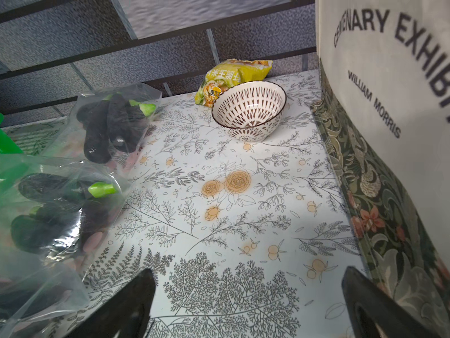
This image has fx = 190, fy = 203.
Prompt: what's the side-to-side gap from the fingers to the cream canvas tote bag @ [412, 117]
In mm, please.
Response: right 100 mm

Prompt: Is the cream canvas tote bag @ [412, 117] still farther away than 80 mm along the line the tool tip is pointing? Answer yes or no.
Response: no

Prompt: In the image, to point at the cream canvas tote bag @ [412, 117], up or down for the end effector?
Response: up

